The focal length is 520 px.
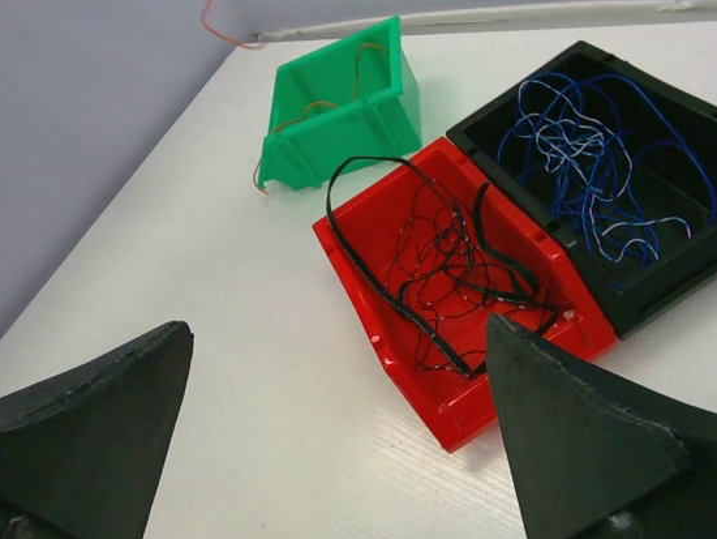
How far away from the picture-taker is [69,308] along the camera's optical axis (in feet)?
2.051

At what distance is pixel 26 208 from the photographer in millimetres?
668

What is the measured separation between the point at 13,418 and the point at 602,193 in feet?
1.247

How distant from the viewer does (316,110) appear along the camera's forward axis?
0.576m

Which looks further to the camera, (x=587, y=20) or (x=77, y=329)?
(x=77, y=329)

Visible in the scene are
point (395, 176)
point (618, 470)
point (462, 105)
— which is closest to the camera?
point (618, 470)

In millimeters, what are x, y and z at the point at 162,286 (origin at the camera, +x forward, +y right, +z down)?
(566, -217, 19)

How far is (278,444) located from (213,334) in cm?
14.2

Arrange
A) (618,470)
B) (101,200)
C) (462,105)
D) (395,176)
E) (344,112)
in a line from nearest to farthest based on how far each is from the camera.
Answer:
(618,470)
(395,176)
(344,112)
(462,105)
(101,200)

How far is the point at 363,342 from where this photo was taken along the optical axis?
0.409 m

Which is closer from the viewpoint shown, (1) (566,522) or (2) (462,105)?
(1) (566,522)

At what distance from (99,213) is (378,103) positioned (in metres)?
0.498

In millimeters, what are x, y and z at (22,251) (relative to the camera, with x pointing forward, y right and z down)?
(677, -448, -24)

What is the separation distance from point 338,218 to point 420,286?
0.084 m

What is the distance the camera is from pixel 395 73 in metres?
0.447

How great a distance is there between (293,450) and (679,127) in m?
0.339

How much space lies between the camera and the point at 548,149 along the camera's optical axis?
38.8 centimetres

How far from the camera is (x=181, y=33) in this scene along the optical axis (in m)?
0.768

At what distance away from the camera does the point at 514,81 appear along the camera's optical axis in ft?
1.611

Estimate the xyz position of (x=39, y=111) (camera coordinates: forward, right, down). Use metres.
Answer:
(0.650, -0.410, -0.203)

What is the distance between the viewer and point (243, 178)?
2.005ft

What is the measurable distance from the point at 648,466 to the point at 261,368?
0.397 meters

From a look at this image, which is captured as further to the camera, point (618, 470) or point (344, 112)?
point (344, 112)
